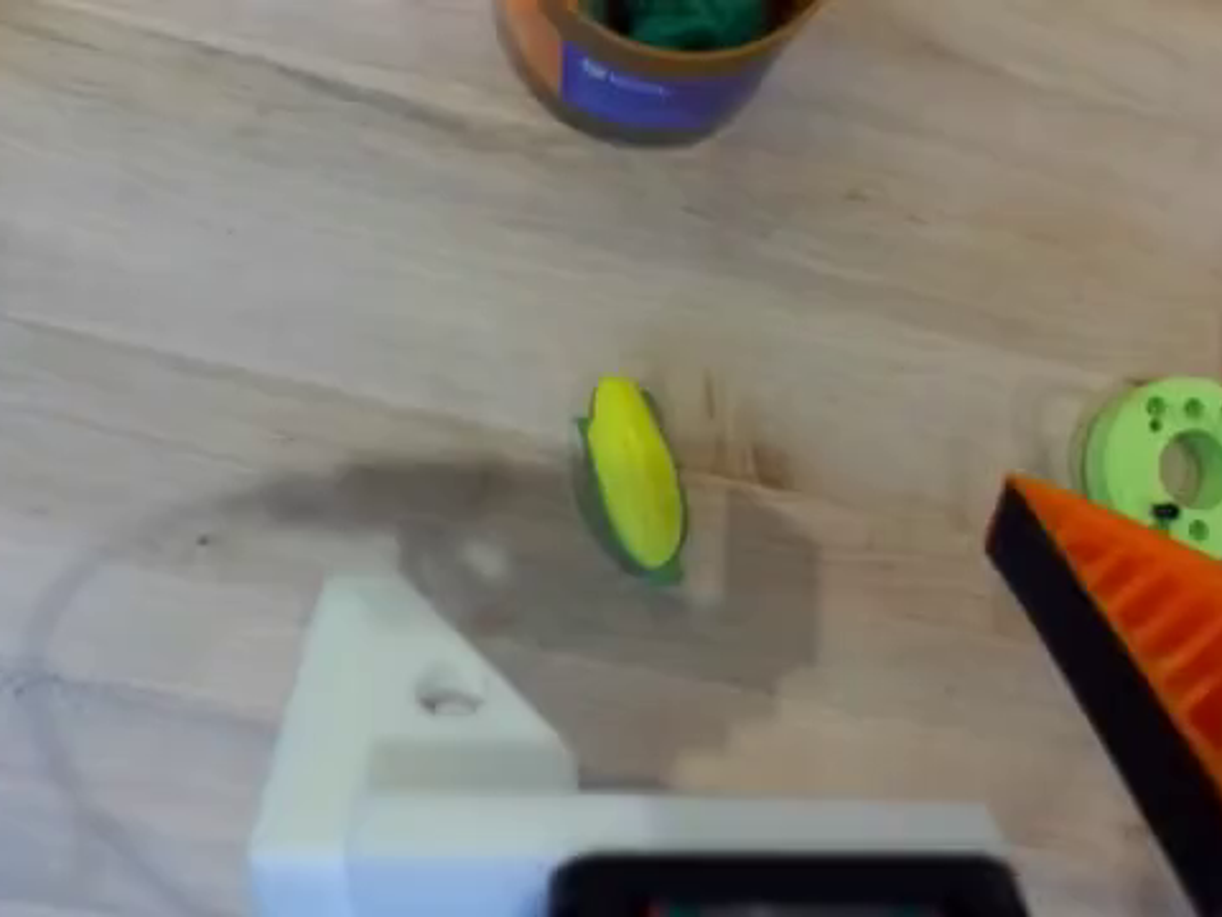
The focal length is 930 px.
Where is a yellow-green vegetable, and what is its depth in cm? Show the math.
Pixel: (632, 477)
Endpoints: (597, 384), (657, 584)
Span in the image = √((657 − 597)² + (584 − 384)²) = 209 px
Physical span ≈ 9.1 cm
Distance from the camera = focal length × physical span / span in the image = 930 × 9.1 / 209 = 40.5 cm
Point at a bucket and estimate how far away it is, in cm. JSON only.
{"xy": [640, 52], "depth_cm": 33.8}
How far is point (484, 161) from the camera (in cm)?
42.7
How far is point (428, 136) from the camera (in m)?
0.424
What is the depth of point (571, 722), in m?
0.408
